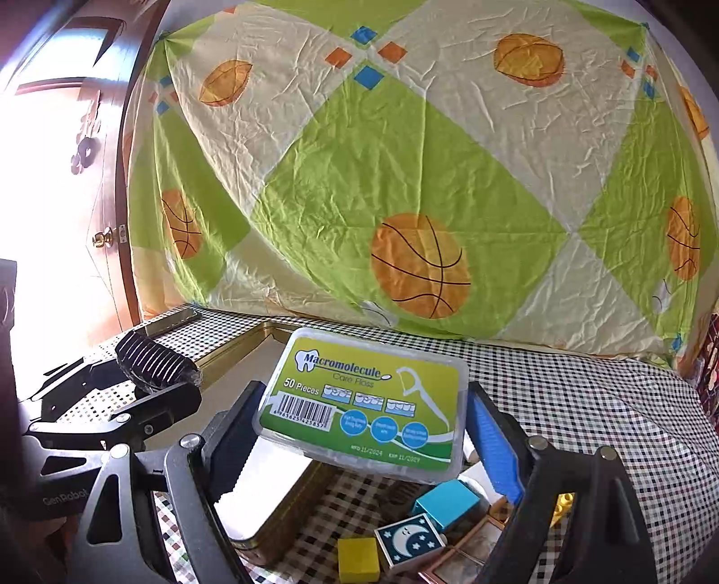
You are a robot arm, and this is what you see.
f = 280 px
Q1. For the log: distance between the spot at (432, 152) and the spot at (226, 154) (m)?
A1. About 0.369 m.

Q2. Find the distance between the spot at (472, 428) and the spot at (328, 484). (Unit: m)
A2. About 0.167 m.

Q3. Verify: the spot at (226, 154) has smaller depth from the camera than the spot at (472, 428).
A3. No.

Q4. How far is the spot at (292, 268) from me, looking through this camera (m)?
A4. About 0.482 m.

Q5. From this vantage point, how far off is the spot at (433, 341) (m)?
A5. About 0.455 m.

